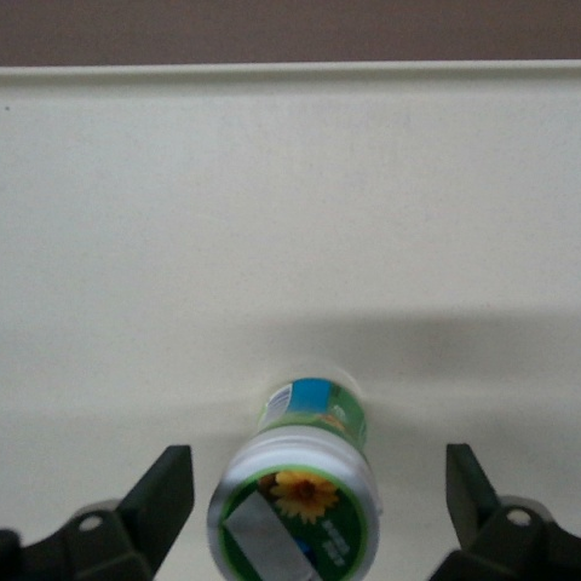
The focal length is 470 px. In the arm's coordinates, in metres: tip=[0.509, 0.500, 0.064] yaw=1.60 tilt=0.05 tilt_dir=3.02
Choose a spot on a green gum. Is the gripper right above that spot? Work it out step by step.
Green gum: at (303, 496)
Going straight down, the gripper lands at: (321, 451)
Error right in the image ≈ -0.005 m
Error up in the image ≈ -0.011 m
Image right, in the arm's axes = (cos(yaw), sin(yaw)) = (cos(1.60), sin(1.60)) = (-0.029, 1.000)
Image up, in the arm's axes = (-sin(yaw), cos(yaw)) = (-1.000, -0.029)
Move = error right × image right + error up × image up = -0.005 × (-0.029, 1.000) + (-0.011) × (-1.000, -0.029) = (0.011, -0.005) m
Target = tip + move = (0.509, 0.500) + (0.011, -0.005) = (0.520, 0.495) m
Length of the move = √(0.011² + (-0.005)²) = 0.012 m
Lined up (within 0.02 m)? 0.012 < 0.02, so yes
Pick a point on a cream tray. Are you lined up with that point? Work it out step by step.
Cream tray: at (322, 183)
Going straight down, the gripper lands at: (321, 451)
Error right in the image ≈ -0.001 m
Error up in the image ≈ 0.098 m
Image right, in the arm's axes = (cos(yaw), sin(yaw)) = (cos(1.60), sin(1.60)) = (-0.029, 1.000)
Image up, in the arm's axes = (-sin(yaw), cos(yaw)) = (-1.000, -0.029)
Move = error right × image right + error up × image up = -0.001 × (-0.029, 1.000) + 0.098 × (-1.000, -0.029) = (-0.098, -0.004) m
Target = tip + move = (0.509, 0.500) + (-0.098, -0.004) = (0.411, 0.496) m
Length of the move = √((-0.098)² + (-0.004)²) = 0.098 m
Lined up (within 0.02 m)? 0.098 ≥ 0.02, so no
